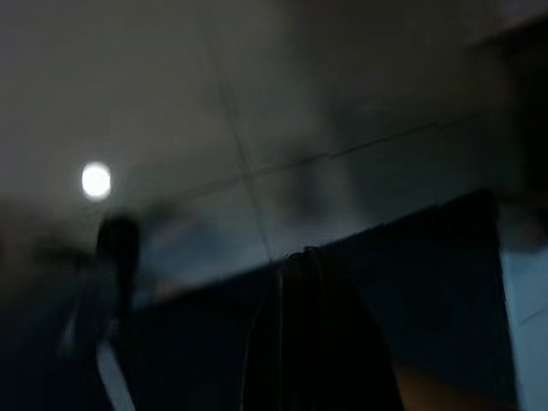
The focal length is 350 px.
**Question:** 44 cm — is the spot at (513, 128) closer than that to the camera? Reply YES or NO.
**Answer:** NO

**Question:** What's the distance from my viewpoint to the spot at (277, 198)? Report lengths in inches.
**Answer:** Somewhere near 26.7 in.

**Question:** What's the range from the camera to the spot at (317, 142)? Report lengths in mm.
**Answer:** The spot at (317, 142) sits about 702 mm away.

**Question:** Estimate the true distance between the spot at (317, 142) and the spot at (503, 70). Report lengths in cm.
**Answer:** Straight line: 60.3 cm.

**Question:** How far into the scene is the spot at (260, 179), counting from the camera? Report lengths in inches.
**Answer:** 26.1 in or so.

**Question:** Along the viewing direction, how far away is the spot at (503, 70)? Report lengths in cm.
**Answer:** Somewhere near 91.1 cm.

